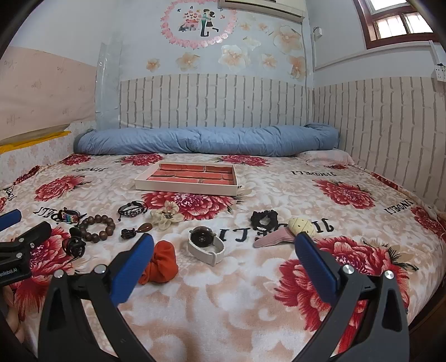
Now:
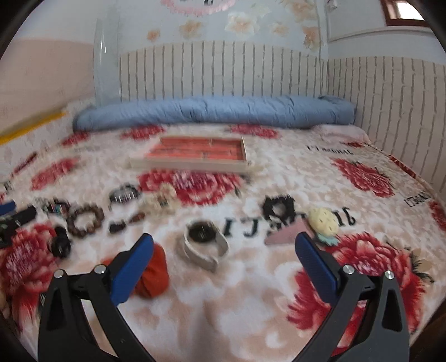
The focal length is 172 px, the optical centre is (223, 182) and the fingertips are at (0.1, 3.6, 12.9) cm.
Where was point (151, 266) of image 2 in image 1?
[164, 256]
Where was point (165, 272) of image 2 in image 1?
[175, 263]
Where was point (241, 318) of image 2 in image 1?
[237, 298]
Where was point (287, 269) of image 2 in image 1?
[272, 263]
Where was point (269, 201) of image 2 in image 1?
[256, 214]
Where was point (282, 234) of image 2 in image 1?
[267, 239]
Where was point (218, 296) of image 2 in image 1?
[217, 282]
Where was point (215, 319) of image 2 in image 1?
[216, 298]
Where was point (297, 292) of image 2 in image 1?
[281, 279]
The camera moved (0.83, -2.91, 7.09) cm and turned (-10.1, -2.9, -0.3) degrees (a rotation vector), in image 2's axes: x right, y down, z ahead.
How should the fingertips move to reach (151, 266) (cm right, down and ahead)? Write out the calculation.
In image 1: (164, 256)
Lens distortion: too large to triangulate
Depth by eye: about 16.0 cm
Right of the camera: about -7.8 cm
Down from the camera: about 9.1 cm
From the fingertips = (right, down, depth) - fingertips = (-7.8, 9.1, 16.0) - (0.1, 3.6, 12.9) = (-7.9, 5.5, 3.1) cm
Is that point where the fingertips would close? no
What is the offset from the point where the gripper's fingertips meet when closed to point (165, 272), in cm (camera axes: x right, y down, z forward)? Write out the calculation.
In image 1: (175, 263)
Lens distortion: too large to triangulate
Depth by eye: about 16.4 cm
Right of the camera: about -6.4 cm
Down from the camera: about 10.0 cm
From the fingertips = (right, down, depth) - fingertips = (-6.4, 10.0, 16.4) - (0.1, 3.6, 12.9) = (-6.5, 6.4, 3.5) cm
Is that point where the fingertips would close? no
